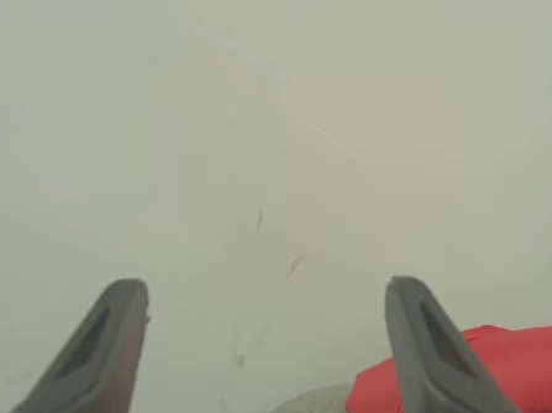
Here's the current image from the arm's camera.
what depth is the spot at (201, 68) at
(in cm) roughly 45.1 centimetres
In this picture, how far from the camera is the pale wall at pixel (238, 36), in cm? roughly 44.6 centimetres
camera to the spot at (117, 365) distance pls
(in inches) roughly 3.6 inches
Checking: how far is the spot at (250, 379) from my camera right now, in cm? roughly 50.9 centimetres
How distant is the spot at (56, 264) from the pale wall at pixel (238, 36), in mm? roughly 227 millimetres
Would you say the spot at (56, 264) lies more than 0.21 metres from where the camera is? yes
